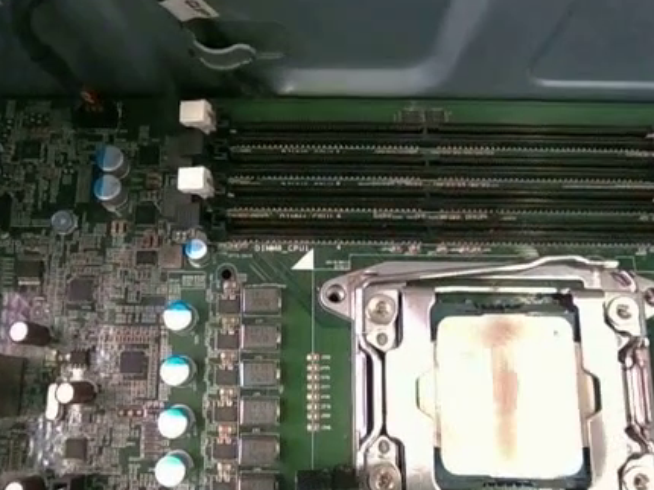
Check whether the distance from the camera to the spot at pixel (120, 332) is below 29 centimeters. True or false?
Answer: true
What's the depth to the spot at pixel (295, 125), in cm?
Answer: 19 centimeters
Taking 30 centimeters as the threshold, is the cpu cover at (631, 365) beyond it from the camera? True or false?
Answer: false
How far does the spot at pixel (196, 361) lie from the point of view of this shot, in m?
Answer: 0.17 meters
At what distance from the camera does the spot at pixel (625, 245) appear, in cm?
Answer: 19 centimeters
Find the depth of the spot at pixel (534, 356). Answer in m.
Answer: 0.17 meters
